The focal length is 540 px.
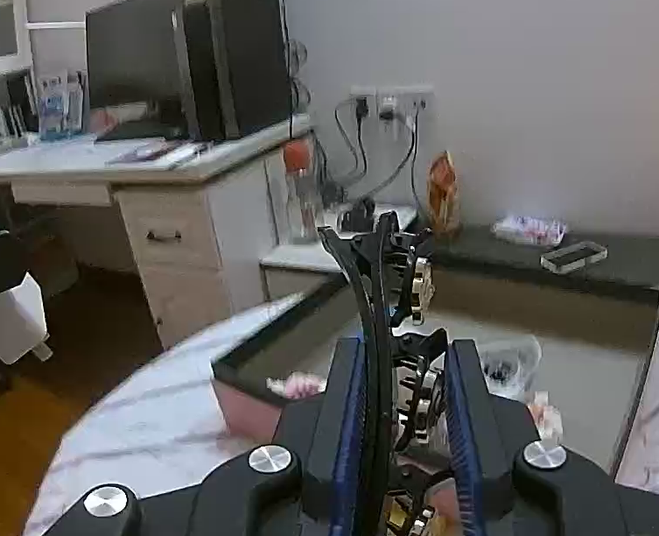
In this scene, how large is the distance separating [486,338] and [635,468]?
0.188 meters

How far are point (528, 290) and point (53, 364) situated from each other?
6.208 ft

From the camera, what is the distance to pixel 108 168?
129.2cm

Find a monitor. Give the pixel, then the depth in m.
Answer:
(133, 59), 1.594 m

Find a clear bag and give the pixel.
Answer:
(505,357)

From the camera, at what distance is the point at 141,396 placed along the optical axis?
0.446 m

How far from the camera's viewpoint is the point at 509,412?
9.3 cm

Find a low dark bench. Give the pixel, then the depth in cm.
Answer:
(632, 252), 119.4 cm

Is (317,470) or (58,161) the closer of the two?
(317,470)

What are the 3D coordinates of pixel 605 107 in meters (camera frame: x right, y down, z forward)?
(0.694, -0.403, 1.197)

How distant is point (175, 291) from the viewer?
135.8 centimetres

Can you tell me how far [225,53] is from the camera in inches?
49.09

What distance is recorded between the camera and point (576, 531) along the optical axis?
59 mm

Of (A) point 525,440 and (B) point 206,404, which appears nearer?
(A) point 525,440

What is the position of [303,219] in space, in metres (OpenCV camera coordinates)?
(-0.070, -0.126, 1.416)

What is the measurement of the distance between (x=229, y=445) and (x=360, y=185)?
1282 mm

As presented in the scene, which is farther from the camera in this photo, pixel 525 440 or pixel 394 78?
pixel 394 78

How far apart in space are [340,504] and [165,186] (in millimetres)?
1221

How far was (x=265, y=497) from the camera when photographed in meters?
0.074

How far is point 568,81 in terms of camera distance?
3.979ft
